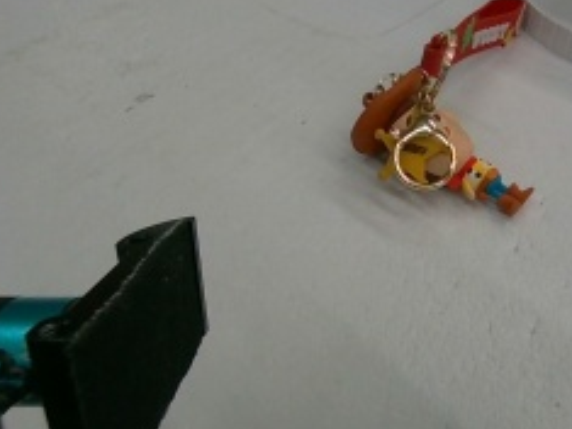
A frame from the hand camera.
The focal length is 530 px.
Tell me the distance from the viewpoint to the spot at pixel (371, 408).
14.5 centimeters

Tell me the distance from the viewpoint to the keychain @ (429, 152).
18.9 centimeters

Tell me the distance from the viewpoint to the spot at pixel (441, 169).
19.0 centimeters

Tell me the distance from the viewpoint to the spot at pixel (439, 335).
15.7 centimeters

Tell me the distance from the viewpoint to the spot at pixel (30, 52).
31.1 centimeters

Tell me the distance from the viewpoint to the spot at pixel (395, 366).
15.2 centimeters

